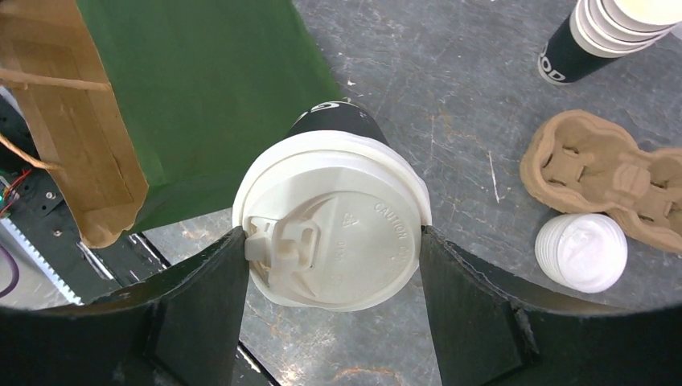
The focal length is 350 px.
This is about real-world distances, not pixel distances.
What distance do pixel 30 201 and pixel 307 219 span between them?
542 mm

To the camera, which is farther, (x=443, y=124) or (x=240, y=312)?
(x=443, y=124)

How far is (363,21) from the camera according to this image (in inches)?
19.45

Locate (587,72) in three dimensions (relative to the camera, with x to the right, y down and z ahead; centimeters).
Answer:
(30.3, -14.8, 42.1)

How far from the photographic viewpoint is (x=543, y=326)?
0.057 m

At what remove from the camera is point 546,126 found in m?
0.393

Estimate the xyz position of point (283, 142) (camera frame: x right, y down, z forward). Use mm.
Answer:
(-21, -20, 133)

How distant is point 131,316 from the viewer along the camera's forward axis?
6.0 cm

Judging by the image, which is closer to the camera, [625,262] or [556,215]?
[625,262]

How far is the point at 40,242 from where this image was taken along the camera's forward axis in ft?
1.565

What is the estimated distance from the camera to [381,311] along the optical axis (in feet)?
1.473

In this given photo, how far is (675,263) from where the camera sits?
437 mm

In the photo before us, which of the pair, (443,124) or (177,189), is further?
(443,124)

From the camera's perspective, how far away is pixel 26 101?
10.86 inches

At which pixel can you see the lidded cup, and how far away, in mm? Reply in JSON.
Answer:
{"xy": [346, 201], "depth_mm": 132}

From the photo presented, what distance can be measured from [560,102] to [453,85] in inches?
5.70

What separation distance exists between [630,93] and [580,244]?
0.233 metres

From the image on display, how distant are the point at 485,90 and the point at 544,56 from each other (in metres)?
0.081
